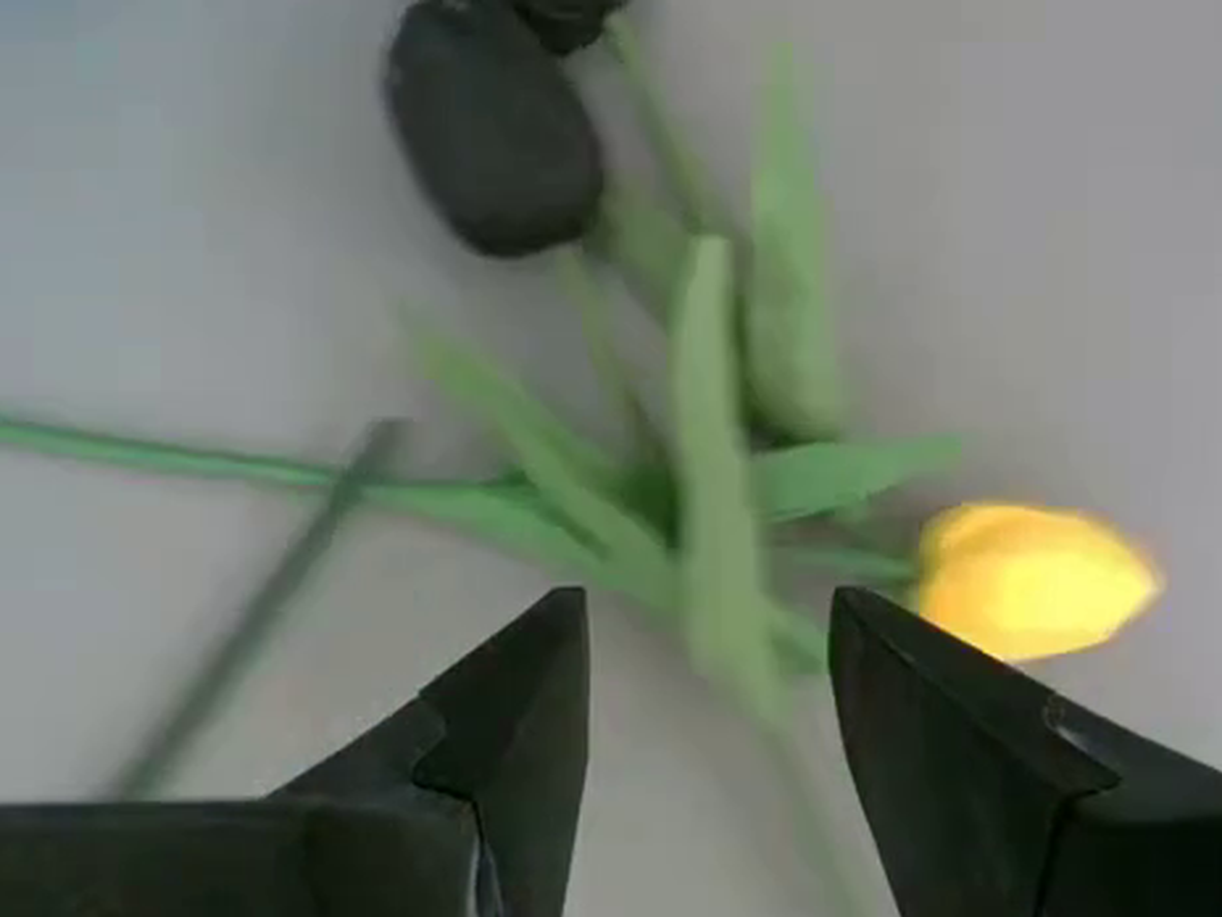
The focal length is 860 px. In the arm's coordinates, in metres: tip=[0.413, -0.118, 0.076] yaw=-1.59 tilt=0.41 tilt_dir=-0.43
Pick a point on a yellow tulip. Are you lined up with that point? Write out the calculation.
Yellow tulip: at (1036, 583)
Spot straight below the gripper: (630, 585)
Offset right in the image ≈ 0.080 m
Offset up in the image ≈ 0.001 m
Image right, in the arm's axes = (cos(yaw), sin(yaw)) = (cos(-1.59), sin(-1.59)) = (-0.019, -1.000)
Image up, in the arm's axes = (-sin(yaw), cos(yaw)) = (1.000, -0.019)
Move = offset right × image right + offset up × image up = 0.080 × (-0.019, -1.000) + 0.001 × (1.000, -0.019) = (-0.001, -0.080) m
New position = tip + move = (0.413, -0.118) + (-0.001, -0.080) = (0.412, -0.198) m
Distance to move = √((-0.001)² + (-0.080)²) = 0.080 m
Lined up (within 0.02 m)? 0.080 ≥ 0.02, so no
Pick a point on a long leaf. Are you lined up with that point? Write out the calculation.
Long leaf: at (791, 343)
Spot straight below the gripper: (630, 585)
Offset right in the image ≈ 0.033 m
Offset up in the image ≈ 0.050 m
Image right, in the arm's axes = (cos(yaw), sin(yaw)) = (cos(-1.59), sin(-1.59)) = (-0.019, -1.000)
Image up, in the arm's axes = (-sin(yaw), cos(yaw)) = (1.000, -0.019)
Move = offset right × image right + offset up × image up = 0.033 × (-0.019, -1.000) + 0.050 × (1.000, -0.019) = (0.049, -0.034) m
New position = tip + move = (0.413, -0.118) + (0.049, -0.034) = (0.462, -0.152) m
Distance to move = √(0.049² + (-0.034)²) = 0.060 m
Lined up (within 0.02 m)? 0.060 ≥ 0.02, so no
